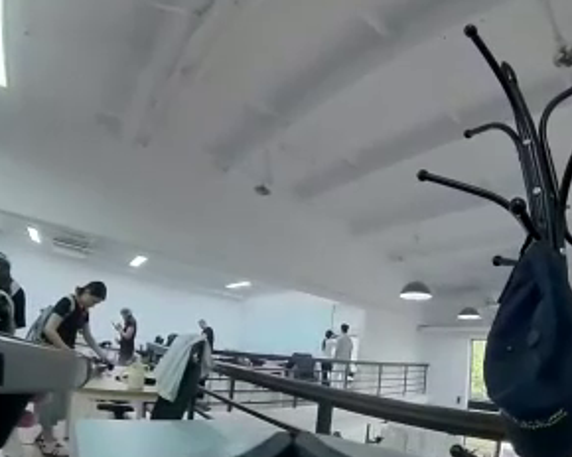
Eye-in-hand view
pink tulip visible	No
true distance pixel (288,34) to the cap located at (543,355)	294 cm
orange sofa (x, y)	Orange sofa not found
